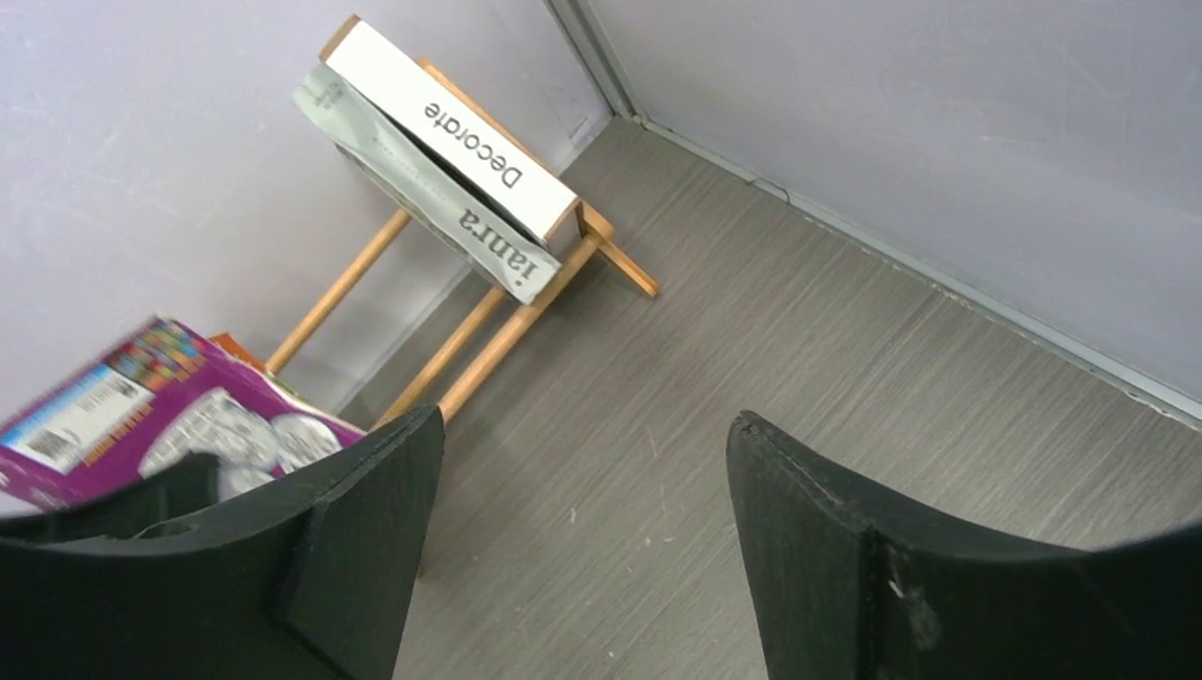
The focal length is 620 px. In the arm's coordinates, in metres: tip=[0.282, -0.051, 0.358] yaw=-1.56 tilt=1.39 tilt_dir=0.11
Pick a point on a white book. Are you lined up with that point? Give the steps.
White book: at (523, 190)
Going straight down, the gripper lands at: (819, 586)
Offset right in the image ≈ -0.124 m
Offset up in the image ≈ 0.244 m
Image right, in the arm's axes = (cos(yaw), sin(yaw)) = (cos(-1.56), sin(-1.56)) = (0.011, -1.000)
Image up, in the arm's axes = (-sin(yaw), cos(yaw)) = (1.000, 0.011)
Move = offset right × image right + offset up × image up = -0.124 × (0.011, -1.000) + 0.244 × (1.000, 0.011) = (0.243, 0.127) m
Target = tip + move = (0.282, -0.051) + (0.243, 0.127) = (0.525, 0.076) m
Distance to move = √(0.243² + 0.127²) = 0.274 m
Lined up (within 0.02 m)? 0.274 ≥ 0.02, so no
